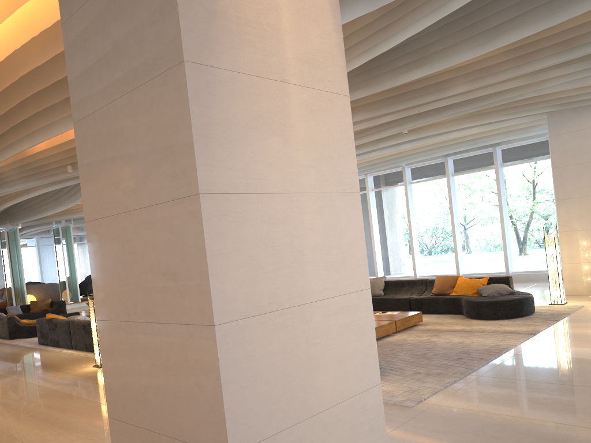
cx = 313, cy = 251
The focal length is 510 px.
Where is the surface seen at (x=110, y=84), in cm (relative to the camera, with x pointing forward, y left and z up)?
(287, 114, 93)

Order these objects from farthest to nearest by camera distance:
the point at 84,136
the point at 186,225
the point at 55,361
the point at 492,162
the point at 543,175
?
1. the point at 492,162
2. the point at 543,175
3. the point at 55,361
4. the point at 84,136
5. the point at 186,225

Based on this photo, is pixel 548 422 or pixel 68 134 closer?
pixel 548 422

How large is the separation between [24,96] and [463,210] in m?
11.0

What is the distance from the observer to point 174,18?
2.41m

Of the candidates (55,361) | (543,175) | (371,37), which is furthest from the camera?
(543,175)

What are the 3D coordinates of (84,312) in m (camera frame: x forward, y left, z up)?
(15.47, 6.91, -1.87)

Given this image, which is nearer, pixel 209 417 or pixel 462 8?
pixel 209 417

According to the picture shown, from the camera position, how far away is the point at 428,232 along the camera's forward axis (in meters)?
15.0

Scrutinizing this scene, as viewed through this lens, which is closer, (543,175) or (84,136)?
(84,136)

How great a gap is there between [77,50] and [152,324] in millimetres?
1741

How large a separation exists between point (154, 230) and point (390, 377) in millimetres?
3709

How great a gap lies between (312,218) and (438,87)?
207 inches

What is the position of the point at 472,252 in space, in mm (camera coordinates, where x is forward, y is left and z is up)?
(14092, -4382, -37)

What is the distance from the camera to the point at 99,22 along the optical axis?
2892mm

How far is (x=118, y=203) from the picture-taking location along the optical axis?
293 cm

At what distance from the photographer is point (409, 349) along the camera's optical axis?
685cm

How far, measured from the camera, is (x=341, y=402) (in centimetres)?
304

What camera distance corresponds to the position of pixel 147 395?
9.51ft

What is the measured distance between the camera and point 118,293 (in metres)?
3.03

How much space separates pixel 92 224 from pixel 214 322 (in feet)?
4.23

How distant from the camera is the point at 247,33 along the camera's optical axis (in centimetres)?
269

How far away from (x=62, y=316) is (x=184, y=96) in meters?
10.1
